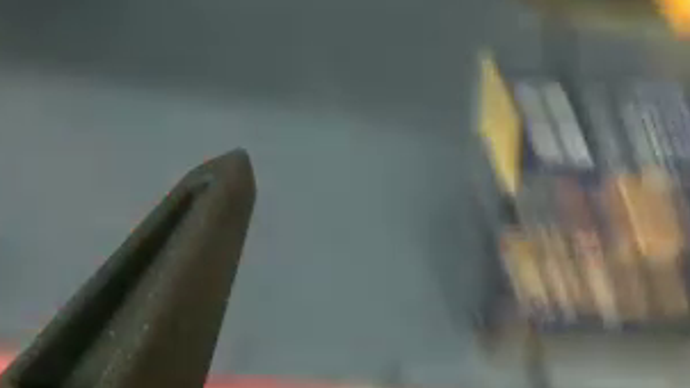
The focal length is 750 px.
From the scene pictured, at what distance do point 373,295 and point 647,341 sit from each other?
0.113 metres

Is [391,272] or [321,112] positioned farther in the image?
[321,112]

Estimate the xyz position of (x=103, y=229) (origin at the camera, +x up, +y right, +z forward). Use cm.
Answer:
(-1.5, -10.0, 34.6)

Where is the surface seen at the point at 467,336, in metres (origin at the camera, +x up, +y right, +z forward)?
(-0.058, 0.050, 0.299)

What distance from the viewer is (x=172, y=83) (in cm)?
39.7

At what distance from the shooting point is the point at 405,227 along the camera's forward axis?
333mm

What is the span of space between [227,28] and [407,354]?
0.701 feet

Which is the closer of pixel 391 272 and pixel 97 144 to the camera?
pixel 391 272

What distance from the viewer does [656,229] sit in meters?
0.221

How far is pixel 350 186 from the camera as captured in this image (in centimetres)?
35.0

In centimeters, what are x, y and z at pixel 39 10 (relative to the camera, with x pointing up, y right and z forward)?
(9.8, -15.9, 43.8)

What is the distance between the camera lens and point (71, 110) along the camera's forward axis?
391 millimetres

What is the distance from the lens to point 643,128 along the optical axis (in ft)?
0.715

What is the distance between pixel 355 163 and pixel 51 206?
0.435 ft

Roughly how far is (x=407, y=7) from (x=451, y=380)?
0.723 ft

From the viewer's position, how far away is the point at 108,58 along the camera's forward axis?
0.412m

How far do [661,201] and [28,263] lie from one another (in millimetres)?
257

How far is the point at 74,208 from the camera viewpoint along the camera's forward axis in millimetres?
354

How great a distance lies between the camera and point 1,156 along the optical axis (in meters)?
0.376

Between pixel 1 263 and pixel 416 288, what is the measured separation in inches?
6.77
